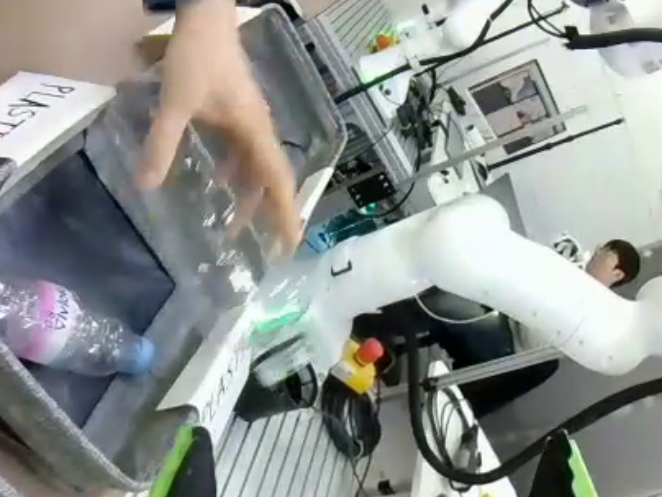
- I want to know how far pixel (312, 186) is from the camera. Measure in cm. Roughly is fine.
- The camera sees pixel (312, 186) at a depth of 72 centimeters.
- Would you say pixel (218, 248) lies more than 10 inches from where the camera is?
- yep
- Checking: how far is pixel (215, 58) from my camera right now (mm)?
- In this image, the depth of pixel (215, 58) is roughly 386 millimeters.
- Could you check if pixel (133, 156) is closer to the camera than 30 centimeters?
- nope
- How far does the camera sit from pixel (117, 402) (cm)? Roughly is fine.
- The z-distance from the camera to pixel (117, 402) is 45 centimeters.
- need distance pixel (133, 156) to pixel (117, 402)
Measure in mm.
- From pixel (133, 156) to pixel (117, 402) it is 227 millimeters.
